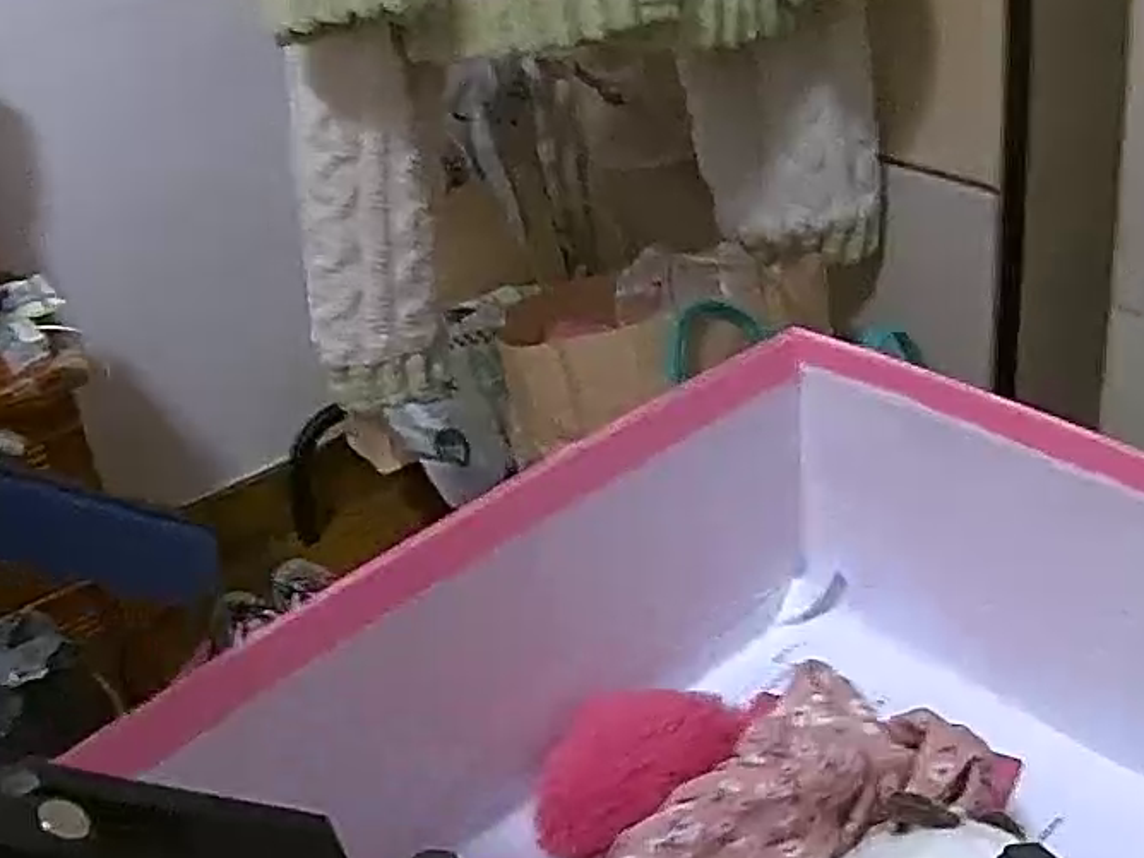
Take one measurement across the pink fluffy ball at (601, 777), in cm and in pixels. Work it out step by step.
Actual span: about 6.1 cm
Endpoints: (536, 834), (698, 694)
Span in the image = sqrt((698 - 536)^2 + (834 - 694)^2) = 214 px
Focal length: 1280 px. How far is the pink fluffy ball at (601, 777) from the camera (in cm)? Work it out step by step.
Distance = focal length * actual span / span in the image = 1280 * 6.1 / 214 = 36.5 cm
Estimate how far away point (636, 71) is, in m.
1.32
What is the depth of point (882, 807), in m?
0.29
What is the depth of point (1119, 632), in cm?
35.6
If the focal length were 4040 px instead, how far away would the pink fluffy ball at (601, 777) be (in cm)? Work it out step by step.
Distance = focal length * actual span / span in the image = 4040 * 6.1 / 214 = 115.2 cm
